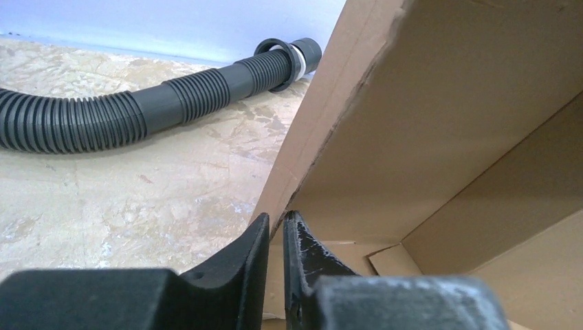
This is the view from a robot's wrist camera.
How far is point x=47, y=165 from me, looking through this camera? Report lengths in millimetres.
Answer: Approx. 244 millimetres
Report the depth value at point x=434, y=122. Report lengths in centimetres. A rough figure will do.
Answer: Approx. 18 centimetres
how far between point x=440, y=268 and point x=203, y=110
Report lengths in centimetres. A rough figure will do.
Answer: Approx. 29 centimetres
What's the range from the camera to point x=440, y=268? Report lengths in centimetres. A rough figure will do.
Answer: Approx. 28 centimetres
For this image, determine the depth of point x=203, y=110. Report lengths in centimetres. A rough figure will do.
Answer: Approx. 32 centimetres
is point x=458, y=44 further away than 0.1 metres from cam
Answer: Yes
